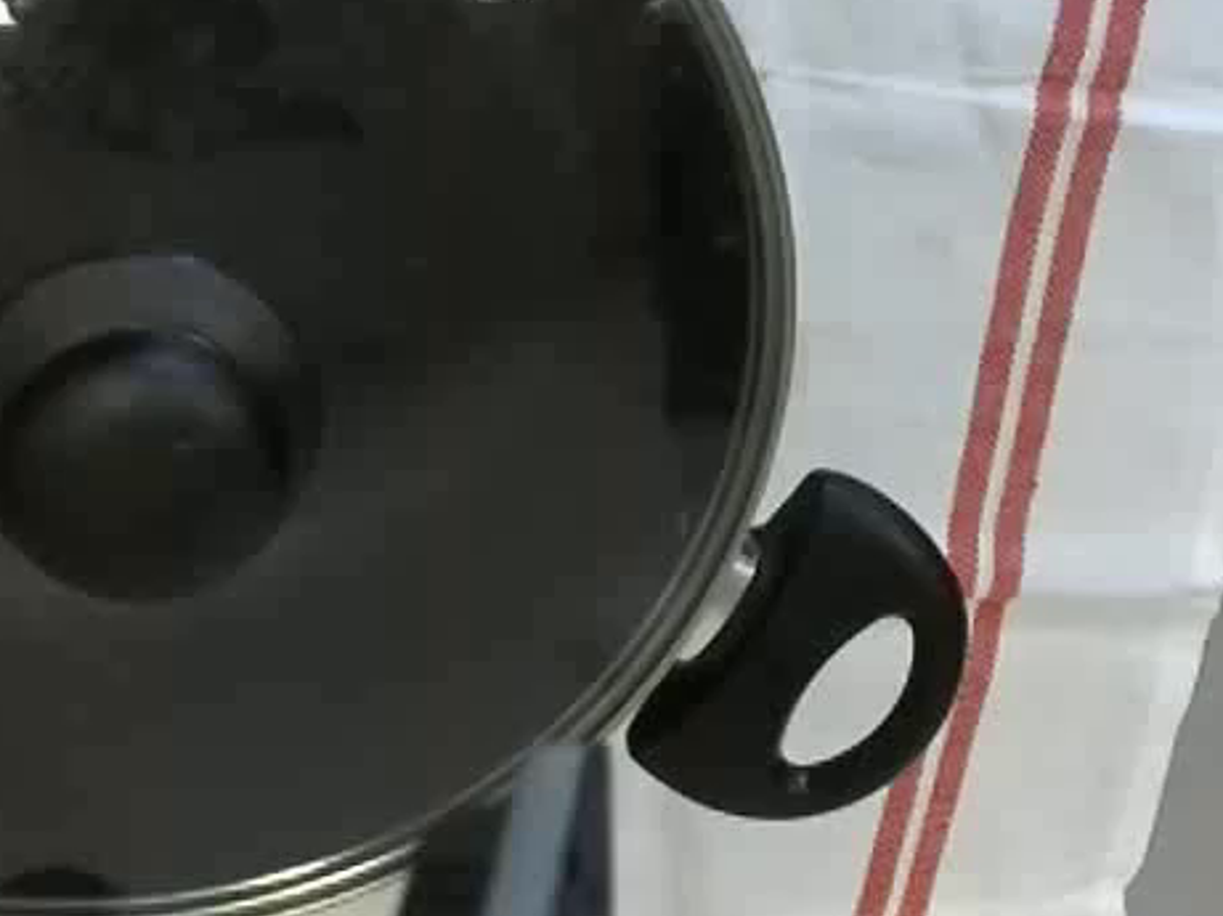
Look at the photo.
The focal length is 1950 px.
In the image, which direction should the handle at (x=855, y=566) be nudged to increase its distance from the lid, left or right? Right
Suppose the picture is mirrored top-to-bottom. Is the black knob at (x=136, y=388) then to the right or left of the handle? Left
